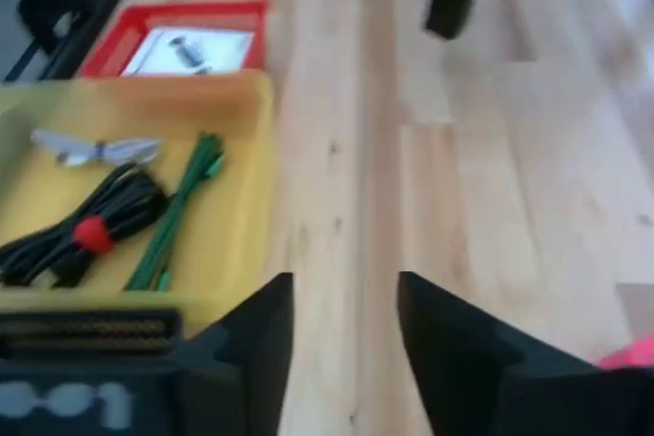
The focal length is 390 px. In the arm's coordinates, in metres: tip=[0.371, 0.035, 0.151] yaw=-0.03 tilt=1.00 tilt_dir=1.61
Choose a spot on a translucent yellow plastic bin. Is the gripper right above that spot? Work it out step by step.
Translucent yellow plastic bin: pixel (0, 191)
Spot straight below the gripper: (359, 408)
Offset right in the image ≈ -0.295 m
Offset up in the image ≈ 0.171 m
Image right, in the arm's axes = (cos(yaw), sin(yaw)) = (cos(-0.03), sin(-0.03)) = (1.000, -0.030)
Image up, in the arm's axes = (-sin(yaw), cos(yaw)) = (0.030, 1.000)
Move = offset right × image right + offset up × image up = -0.295 × (1.000, -0.030) + 0.171 × (0.030, 1.000) = (-0.290, 0.180) m
Target = tip + move = (0.371, 0.035) + (-0.290, 0.180) = (0.081, 0.215) m
Distance to move = √((-0.290)² + 0.180²) = 0.341 m
Lined up (within 0.02 m)? 0.341 ≥ 0.02, so no
